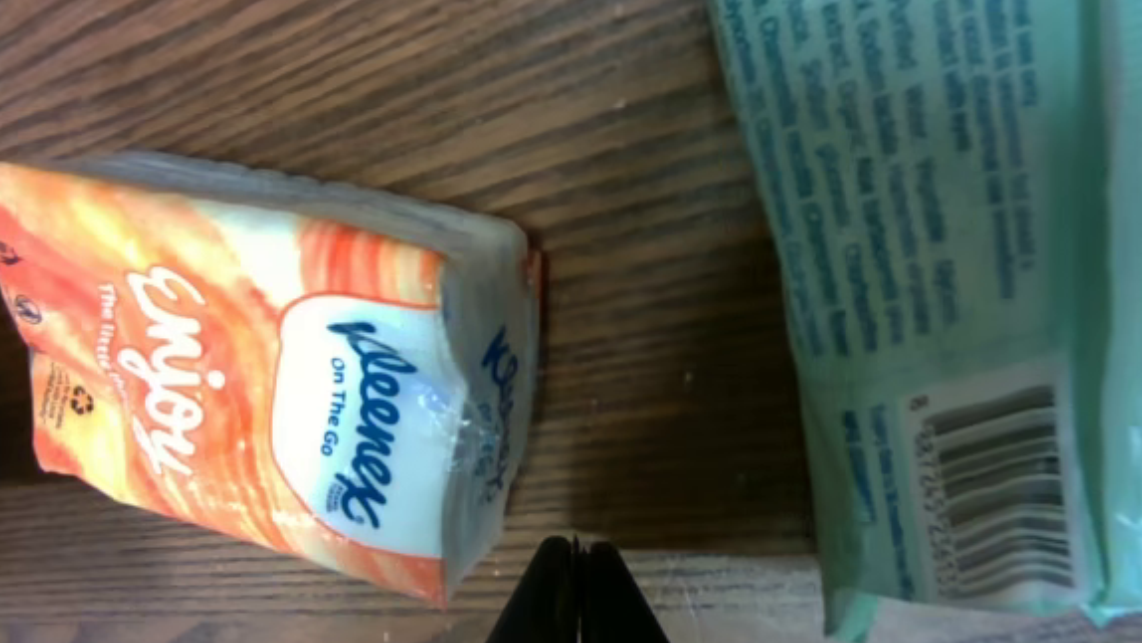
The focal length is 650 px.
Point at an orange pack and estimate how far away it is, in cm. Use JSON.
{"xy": [279, 321], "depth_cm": 7.8}
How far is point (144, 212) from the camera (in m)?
0.079
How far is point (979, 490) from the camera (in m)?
0.066
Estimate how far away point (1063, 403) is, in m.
0.060
